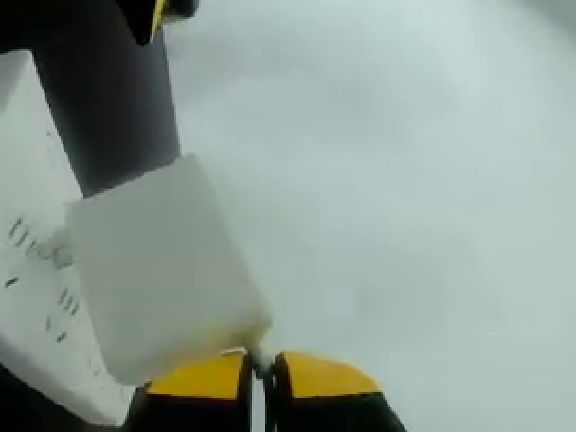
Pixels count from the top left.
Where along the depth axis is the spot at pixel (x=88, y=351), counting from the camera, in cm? 17.5
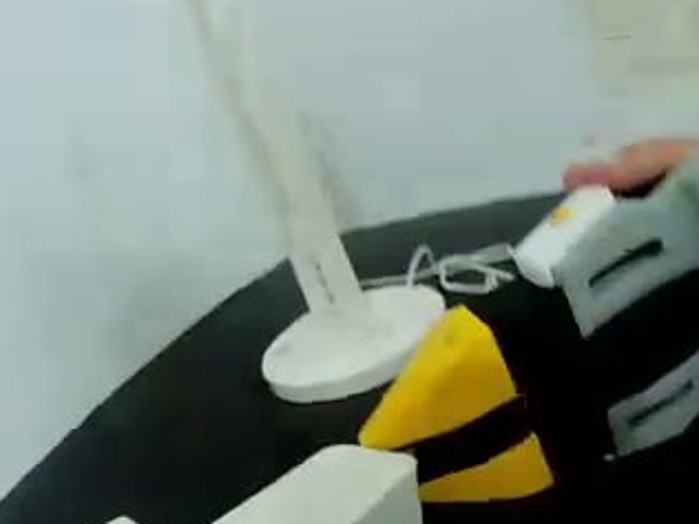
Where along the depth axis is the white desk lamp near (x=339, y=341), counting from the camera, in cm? 33.6
